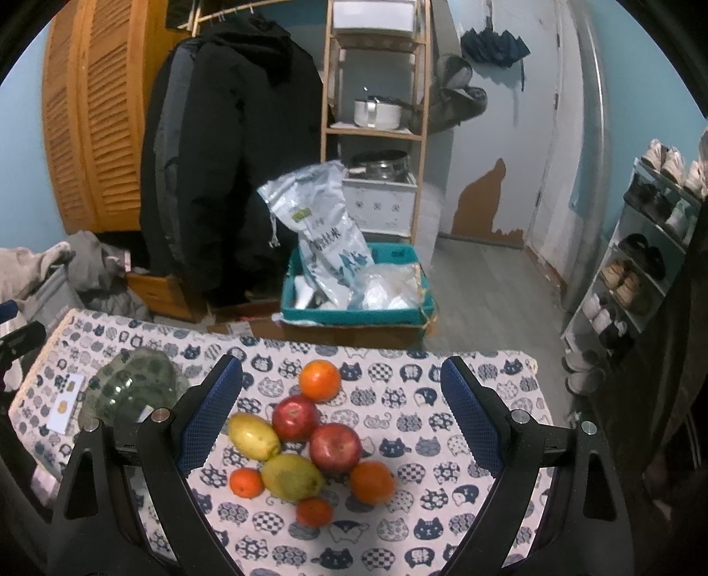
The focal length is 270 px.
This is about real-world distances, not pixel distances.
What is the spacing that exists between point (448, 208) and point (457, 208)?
5.9cm

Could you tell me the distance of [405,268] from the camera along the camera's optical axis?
588mm

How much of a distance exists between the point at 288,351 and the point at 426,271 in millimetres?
992

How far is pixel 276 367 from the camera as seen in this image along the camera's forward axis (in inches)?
17.74

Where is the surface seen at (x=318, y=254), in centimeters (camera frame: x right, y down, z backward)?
(-5.6, -7.6, -63.5)

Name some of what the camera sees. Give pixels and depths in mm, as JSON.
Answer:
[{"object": "worktop", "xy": [504, 380], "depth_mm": 413}]

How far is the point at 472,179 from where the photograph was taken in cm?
142.3

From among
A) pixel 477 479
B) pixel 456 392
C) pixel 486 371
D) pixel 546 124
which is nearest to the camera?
pixel 456 392

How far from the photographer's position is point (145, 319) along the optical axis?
0.934 meters

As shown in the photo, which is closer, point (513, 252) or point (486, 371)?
point (486, 371)

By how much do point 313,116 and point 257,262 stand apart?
0.482m

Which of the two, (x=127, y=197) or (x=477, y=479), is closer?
(x=477, y=479)

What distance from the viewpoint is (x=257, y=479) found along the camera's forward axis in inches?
10.81

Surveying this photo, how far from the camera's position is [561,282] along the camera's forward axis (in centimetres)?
128.9

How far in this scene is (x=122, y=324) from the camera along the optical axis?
0.485 m

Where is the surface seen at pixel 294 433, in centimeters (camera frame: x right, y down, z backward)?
(-6.4, 19.5, -32.4)

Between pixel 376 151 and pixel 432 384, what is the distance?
81.6 cm

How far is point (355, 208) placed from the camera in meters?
0.785
